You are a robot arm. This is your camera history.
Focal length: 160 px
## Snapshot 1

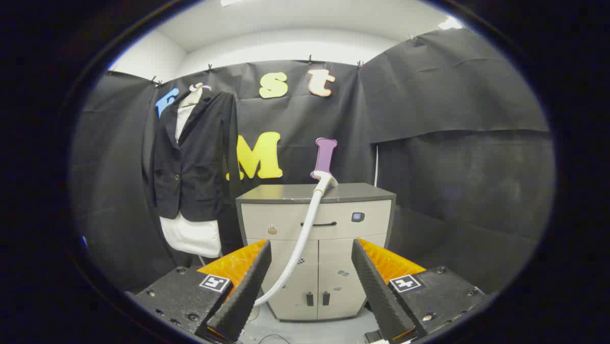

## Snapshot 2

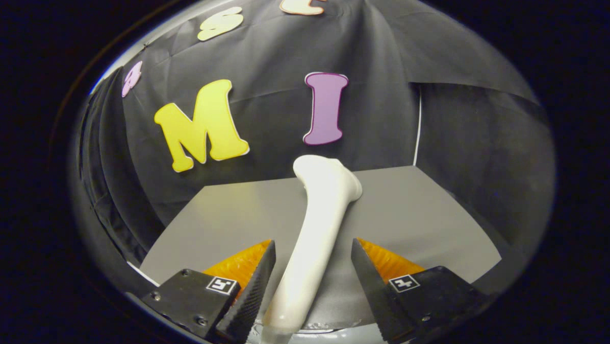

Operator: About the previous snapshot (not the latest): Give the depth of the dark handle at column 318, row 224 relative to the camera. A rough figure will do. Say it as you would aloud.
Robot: fifty-one centimetres
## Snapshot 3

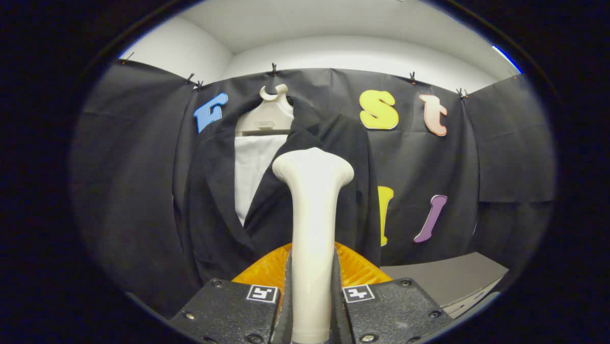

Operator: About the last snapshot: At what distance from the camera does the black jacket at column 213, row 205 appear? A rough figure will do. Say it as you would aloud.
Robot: twenty-nine centimetres
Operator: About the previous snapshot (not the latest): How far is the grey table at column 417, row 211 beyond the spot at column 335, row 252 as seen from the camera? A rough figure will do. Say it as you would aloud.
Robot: three centimetres
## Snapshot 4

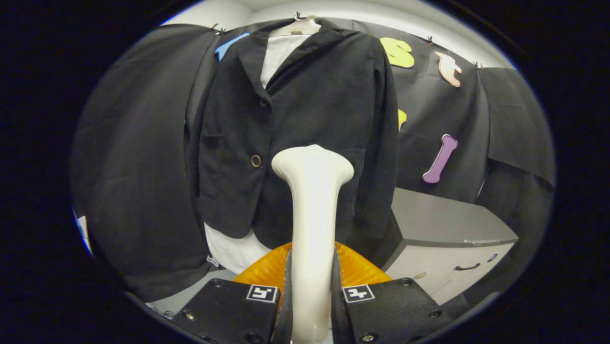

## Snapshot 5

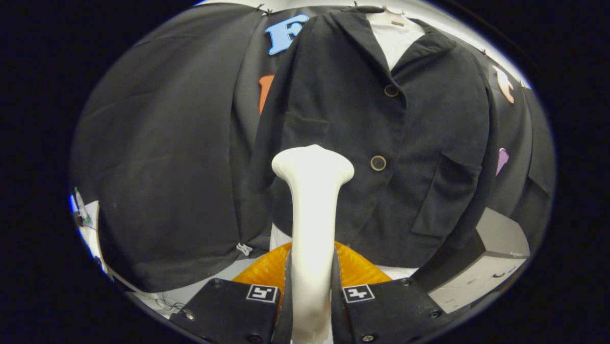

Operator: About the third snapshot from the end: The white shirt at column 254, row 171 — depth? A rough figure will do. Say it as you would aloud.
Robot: twenty-eight centimetres
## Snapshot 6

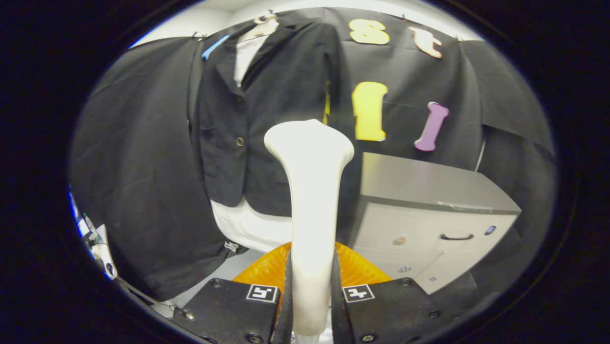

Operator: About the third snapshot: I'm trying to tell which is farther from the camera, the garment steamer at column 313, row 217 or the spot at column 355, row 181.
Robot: the spot at column 355, row 181
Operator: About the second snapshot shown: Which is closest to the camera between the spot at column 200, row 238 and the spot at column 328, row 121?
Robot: the spot at column 200, row 238
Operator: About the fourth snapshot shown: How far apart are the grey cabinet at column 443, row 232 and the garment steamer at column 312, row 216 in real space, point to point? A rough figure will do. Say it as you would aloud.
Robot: twenty-nine centimetres
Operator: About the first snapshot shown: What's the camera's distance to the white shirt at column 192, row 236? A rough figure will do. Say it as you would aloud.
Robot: fifty-one centimetres
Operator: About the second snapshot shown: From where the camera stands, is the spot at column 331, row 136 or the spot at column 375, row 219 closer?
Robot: the spot at column 375, row 219
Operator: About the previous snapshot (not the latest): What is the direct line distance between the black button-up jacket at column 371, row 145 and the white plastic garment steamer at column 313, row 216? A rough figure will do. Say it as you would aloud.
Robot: seventeen centimetres
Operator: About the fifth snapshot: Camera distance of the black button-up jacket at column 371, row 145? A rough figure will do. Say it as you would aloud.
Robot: twenty-three centimetres
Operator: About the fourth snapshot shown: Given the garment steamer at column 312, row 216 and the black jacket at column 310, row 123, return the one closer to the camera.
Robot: the garment steamer
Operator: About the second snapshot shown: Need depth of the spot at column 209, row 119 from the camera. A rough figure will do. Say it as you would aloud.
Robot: forty-seven centimetres
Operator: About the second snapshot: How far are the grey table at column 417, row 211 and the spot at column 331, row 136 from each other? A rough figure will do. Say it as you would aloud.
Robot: forty-eight centimetres
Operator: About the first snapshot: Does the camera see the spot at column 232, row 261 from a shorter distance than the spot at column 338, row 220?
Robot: yes
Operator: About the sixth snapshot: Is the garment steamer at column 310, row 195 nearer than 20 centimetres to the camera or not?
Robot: yes
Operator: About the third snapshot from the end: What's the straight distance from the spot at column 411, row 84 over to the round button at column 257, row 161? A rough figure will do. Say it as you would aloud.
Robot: seventy-eight centimetres
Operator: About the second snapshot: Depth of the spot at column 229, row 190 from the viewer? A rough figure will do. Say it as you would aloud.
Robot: thirty-five centimetres
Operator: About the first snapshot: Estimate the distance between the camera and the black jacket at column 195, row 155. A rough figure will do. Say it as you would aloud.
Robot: fifty-six centimetres
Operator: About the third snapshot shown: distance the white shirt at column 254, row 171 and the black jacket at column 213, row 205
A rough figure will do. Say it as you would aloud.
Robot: twelve centimetres
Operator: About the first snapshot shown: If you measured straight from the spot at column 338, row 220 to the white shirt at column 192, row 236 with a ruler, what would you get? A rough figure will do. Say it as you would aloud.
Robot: sixty centimetres
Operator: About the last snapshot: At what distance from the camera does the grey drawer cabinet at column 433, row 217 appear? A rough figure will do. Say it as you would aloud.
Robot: twenty-six centimetres
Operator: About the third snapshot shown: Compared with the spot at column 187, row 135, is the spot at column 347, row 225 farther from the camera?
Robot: no
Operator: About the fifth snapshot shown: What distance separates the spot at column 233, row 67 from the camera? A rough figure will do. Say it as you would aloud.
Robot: fifty-nine centimetres
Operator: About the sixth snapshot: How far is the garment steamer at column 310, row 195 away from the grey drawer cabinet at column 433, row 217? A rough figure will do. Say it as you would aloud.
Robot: thirty-two centimetres
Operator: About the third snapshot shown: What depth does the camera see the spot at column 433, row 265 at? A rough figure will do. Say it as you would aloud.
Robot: thirty-four centimetres
